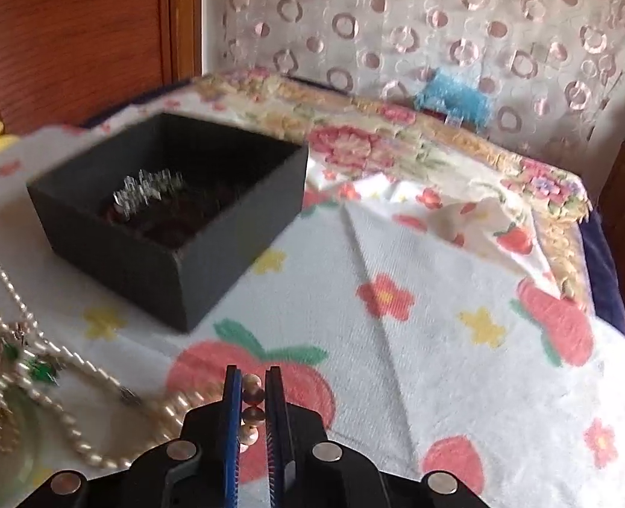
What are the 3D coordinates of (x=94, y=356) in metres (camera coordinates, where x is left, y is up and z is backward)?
(0.108, -0.050, -0.157)

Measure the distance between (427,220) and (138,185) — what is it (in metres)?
0.647

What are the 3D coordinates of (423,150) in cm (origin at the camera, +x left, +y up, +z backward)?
(-34.2, 31.3, -105.9)

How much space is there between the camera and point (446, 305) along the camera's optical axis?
21.8cm

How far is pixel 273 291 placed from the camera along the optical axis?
0.208 m

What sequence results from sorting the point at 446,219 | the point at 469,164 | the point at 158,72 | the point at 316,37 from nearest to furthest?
the point at 446,219, the point at 469,164, the point at 158,72, the point at 316,37

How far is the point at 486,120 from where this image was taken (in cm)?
167.3

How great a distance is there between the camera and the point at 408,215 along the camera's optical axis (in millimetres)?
773

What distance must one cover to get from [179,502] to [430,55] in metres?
2.035

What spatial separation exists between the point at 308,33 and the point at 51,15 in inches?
56.47

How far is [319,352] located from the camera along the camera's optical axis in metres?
0.182

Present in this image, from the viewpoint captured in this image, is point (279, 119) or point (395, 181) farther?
point (279, 119)

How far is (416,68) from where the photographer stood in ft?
5.660

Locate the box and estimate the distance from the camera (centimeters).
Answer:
(194, 266), 15.5 centimeters

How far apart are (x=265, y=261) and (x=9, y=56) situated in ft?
2.980

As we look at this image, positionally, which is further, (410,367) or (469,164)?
(469,164)

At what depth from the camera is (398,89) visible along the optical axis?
5.983ft

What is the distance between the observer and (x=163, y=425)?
0.136 m
